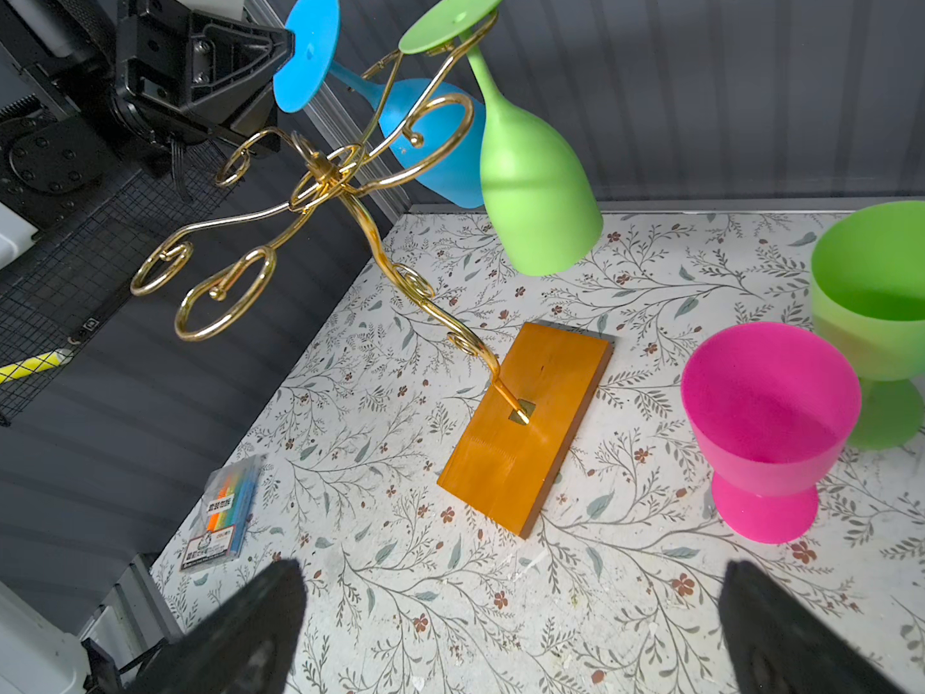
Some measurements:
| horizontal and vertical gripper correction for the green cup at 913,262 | right by 25.6 centimetres and up by 0.6 centimetres |
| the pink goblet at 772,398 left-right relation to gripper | right |
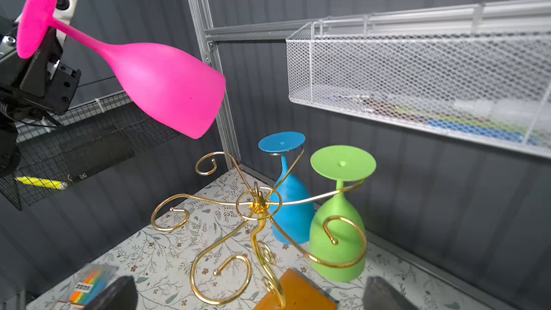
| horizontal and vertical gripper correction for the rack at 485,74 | right by 26.4 centimetres and up by 4.6 centimetres |
